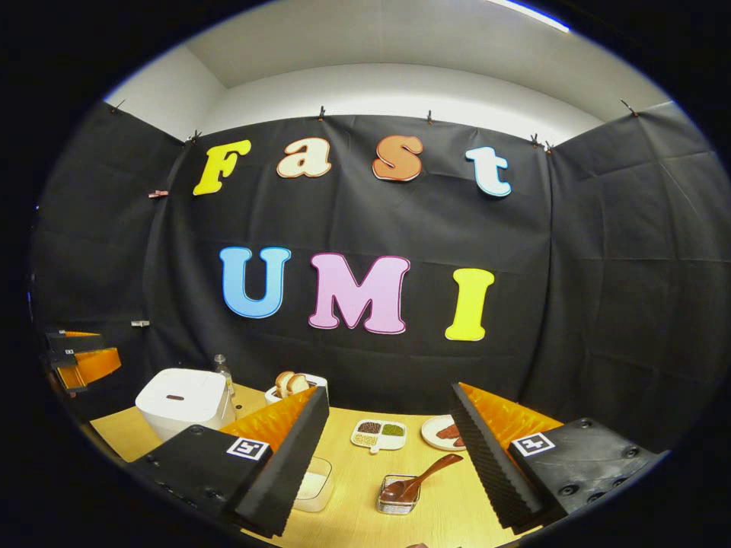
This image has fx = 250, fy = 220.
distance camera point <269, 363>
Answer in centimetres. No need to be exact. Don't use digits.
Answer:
ninety centimetres
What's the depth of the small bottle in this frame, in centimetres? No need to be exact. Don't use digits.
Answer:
seventy-three centimetres
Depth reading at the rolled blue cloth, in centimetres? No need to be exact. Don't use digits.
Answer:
not in frame
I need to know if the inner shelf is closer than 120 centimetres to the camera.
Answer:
no inner shelf in view
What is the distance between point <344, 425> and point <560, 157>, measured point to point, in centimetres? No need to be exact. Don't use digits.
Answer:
one hundred sixty-two centimetres
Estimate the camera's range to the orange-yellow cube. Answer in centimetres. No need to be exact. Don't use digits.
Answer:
not in this picture
